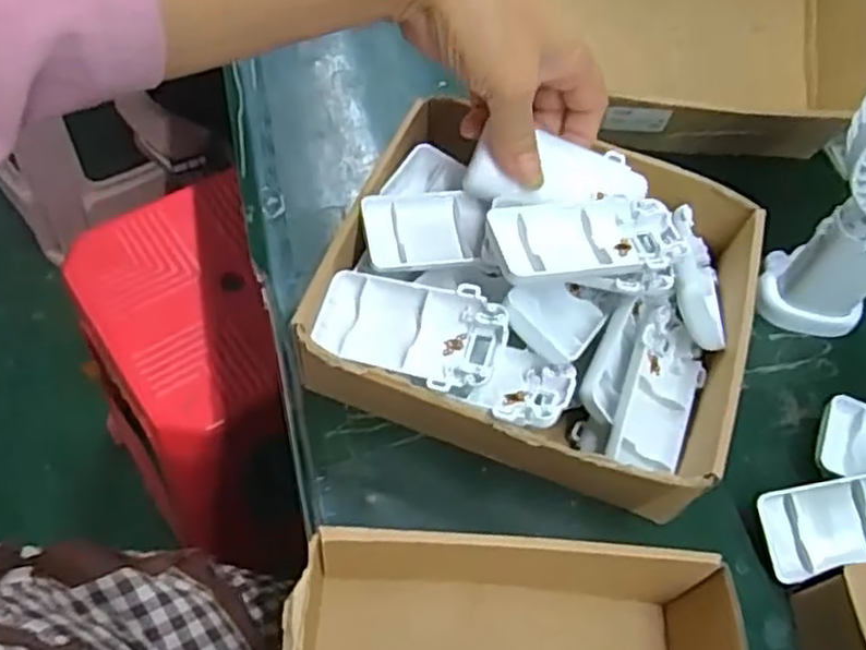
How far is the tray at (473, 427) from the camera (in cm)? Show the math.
Edges: (333, 238), (742, 392)
Real span ≈ 23.6 cm
Span in the image = √((742 - 333)² + (392 - 238)²) = 437 px
Focal length ≈ 750 px
Distance from the camera = focal length × real span / span in the image = 750 × 23.6 / 437 = 40.5 cm
